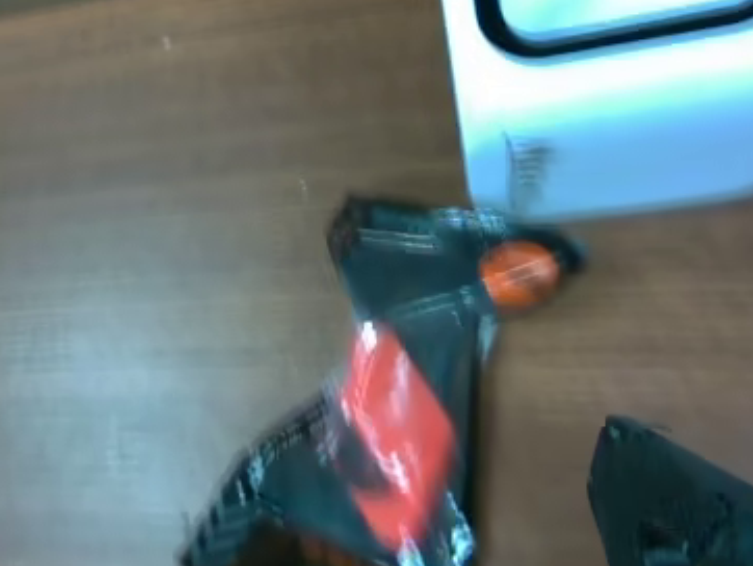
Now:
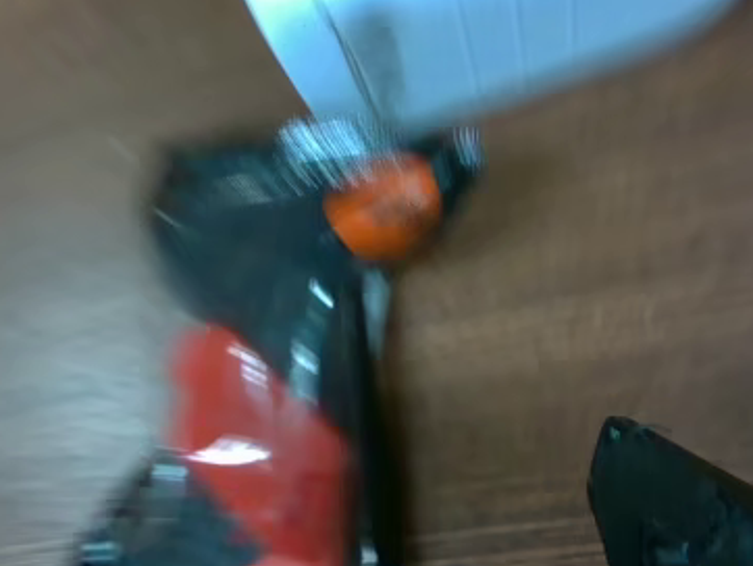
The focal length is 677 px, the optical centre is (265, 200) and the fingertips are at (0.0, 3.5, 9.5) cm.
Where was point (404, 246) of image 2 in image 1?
[526, 304]
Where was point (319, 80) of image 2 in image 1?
[487, 181]
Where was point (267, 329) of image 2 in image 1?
[417, 337]
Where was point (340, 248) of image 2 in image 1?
[482, 296]
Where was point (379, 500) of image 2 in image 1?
[466, 476]
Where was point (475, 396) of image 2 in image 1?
[543, 414]
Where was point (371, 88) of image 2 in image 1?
[514, 192]
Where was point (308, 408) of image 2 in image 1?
[435, 395]
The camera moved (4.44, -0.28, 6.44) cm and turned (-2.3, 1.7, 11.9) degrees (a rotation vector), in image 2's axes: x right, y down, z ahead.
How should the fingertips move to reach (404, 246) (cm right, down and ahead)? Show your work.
In image 1: (526, 304)
Lens distortion: small
Corrected for the turn = (526, 304) rotated by (2.3, -1.7, -11.9) degrees = (515, 222)
Shift in x = 515 − 404 = 111 px
Pixels from centre = 515 − 265 = 250 px
Depth = (focal length × move right − pixels from centre × move ahead) ÷ shift = (677 × 4.44 − 250 × 6.44) ÷ 111 = (3005.88 − 1610) ÷ 111 = 1395.88 ÷ 111 = 12.6 cm
Right of the camera = (x − centre x) × depth ÷ focal length = (404 − 265) × 12.6 ÷ 677 = 2.6 cm
Down from the camera = (y − centre y) × depth ÷ focal length = (246 − 200) × 12.6 ÷ 677 = 0.9 cm
From the fingertips = (right, down, depth) − fingertips = (2.6, 0.9, 12.6) − (0.0, 3.5, 9.5) = (2.6, -2.6, 3.1) cm
Between the fingers? no
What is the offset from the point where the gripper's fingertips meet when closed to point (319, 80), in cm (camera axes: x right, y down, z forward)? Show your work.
In image 1: (487, 181)
Lens distortion: small
Corrected for the turn = (487, 181) rotated by (2.3, -1.7, -11.9) degrees = (454, 111)
Shift in x = 454 − 319 = 135 px
Pixels from centre = 454 − 265 = 189 px
Depth = (focal length × move right − pixels from centre × move ahead) ÷ shift = (677 × 4.44 − 189 × 6.44) ÷ 135 = (3005.88 − 1217.16) ÷ 135 = 1788.72 ÷ 135 = 13.2 cm
Right of the camera = (x − centre x) × depth ÷ focal length = (319 − 265) × 13.2 ÷ 677 = 1.1 cm
Down from the camera = (y − centre y) × depth ÷ focal length = (80 − 200) × 13.2 ÷ 677 = -2.3 cm
From the fingertips = (right, down, depth) − fingertips = (1.1, -2.3, 13.2) − (0.0, 3.5, 9.5) = (1.1, -5.8, 3.7) cm
Between the fingers? no
